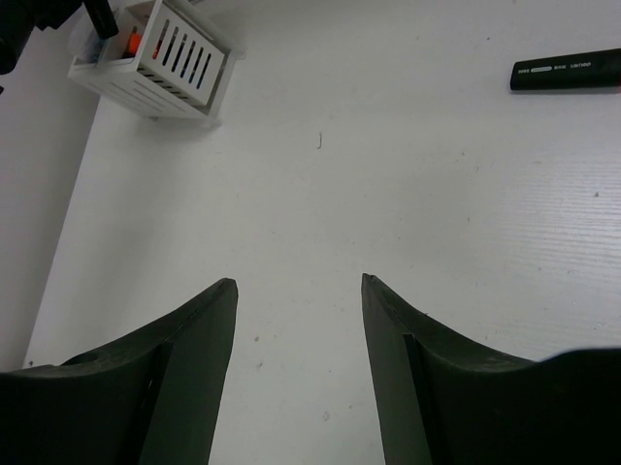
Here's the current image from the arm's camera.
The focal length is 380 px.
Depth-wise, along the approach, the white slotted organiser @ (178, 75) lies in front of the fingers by 363mm.
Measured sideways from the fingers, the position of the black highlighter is 210mm right.
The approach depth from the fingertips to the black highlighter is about 185mm.
